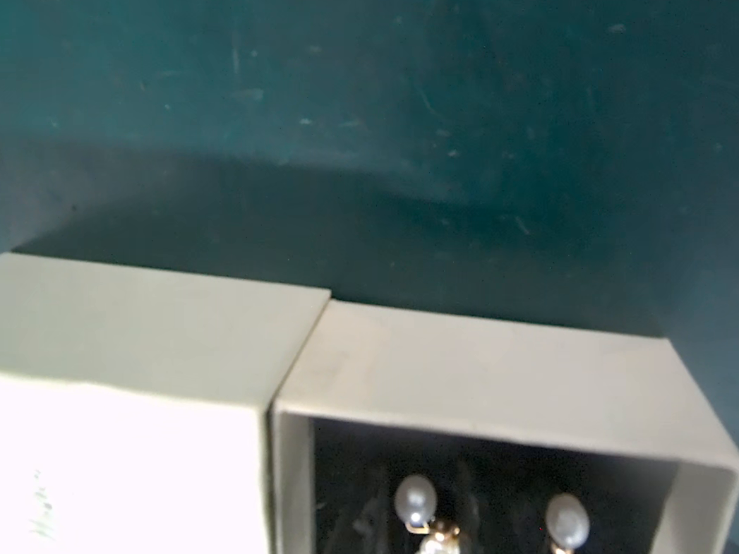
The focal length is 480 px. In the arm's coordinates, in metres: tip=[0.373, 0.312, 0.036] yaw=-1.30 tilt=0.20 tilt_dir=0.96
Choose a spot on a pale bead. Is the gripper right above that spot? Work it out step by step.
Pale bead: pixel (416, 516)
Spot straight below the gripper: (421, 418)
Offset right in the image ≈ 0.002 m
Offset up in the image ≈ 0.009 m, ignoring height (the point only appears below the landing spot because of the viewpoint)
Image right, in the arm's axes = (cos(yaw), sin(yaw)) = (cos(-1.30), sin(-1.30)) = (0.267, -0.964)
Image up, in the arm's axes = (-sin(yaw), cos(yaw)) = (0.964, 0.267)
Move = offset right × image right + offset up × image up = 0.002 × (0.267, -0.964) + 0.009 × (0.964, 0.267) = (0.009, 0.000) m
Goal = tip + move = (0.373, 0.312) + (0.009, 0.000) = (0.382, 0.312) m
Distance to move = √(0.009² + 0.000²) = 0.009 m
Lined up (within 0.02 m)? 0.009 < 0.02, so yes
